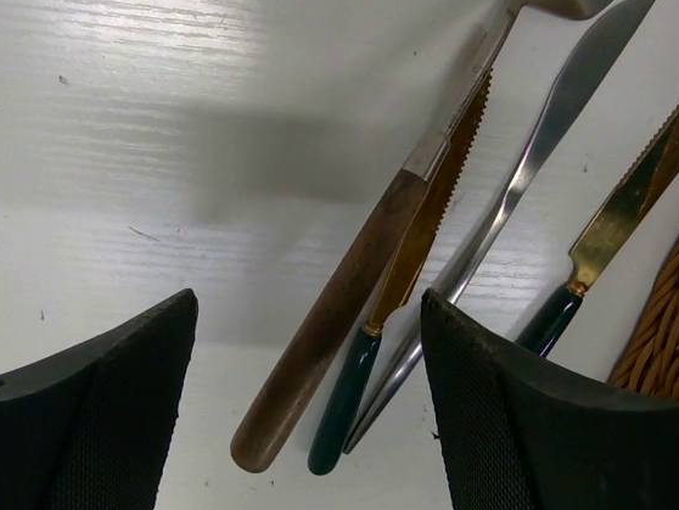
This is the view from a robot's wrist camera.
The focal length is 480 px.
> Moving the silver knife at column 601, row 45 which way, left or right, would make it less off-centre in the picture?
Left
> Going sideways from the right border of the picture to the silver knife at column 601, row 45, would the path cross the wooden handle at column 278, row 408's horizontal position?
No
